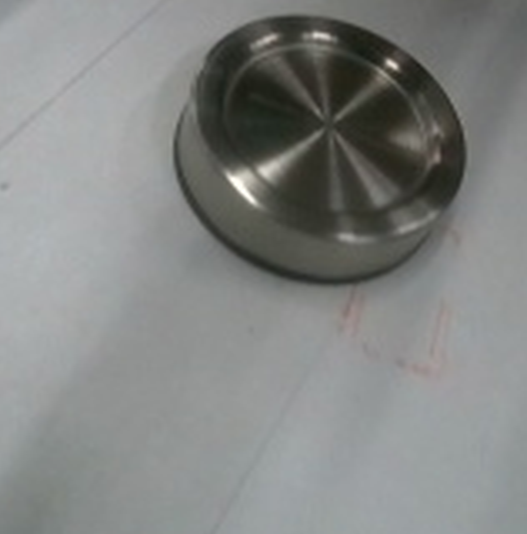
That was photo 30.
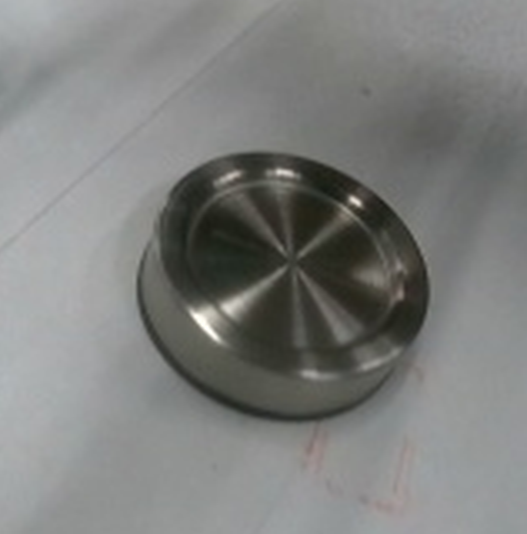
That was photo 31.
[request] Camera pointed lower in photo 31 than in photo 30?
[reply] No
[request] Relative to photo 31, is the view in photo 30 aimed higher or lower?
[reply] Lower
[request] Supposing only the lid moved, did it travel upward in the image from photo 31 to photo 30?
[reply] Yes
